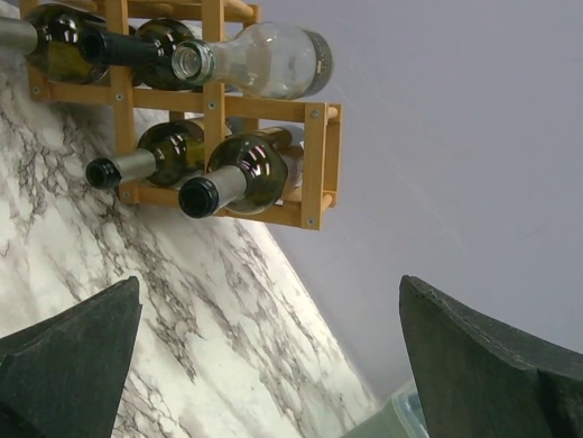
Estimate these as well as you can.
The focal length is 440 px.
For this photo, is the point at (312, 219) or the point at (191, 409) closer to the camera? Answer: The point at (191, 409)
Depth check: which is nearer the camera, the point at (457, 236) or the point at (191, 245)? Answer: The point at (191, 245)
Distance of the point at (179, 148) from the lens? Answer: Roughly 18.6 in
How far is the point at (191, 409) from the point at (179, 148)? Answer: Roughly 10.3 in
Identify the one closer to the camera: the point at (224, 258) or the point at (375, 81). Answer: The point at (224, 258)
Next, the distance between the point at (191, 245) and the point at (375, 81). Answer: Roughly 15.4 in
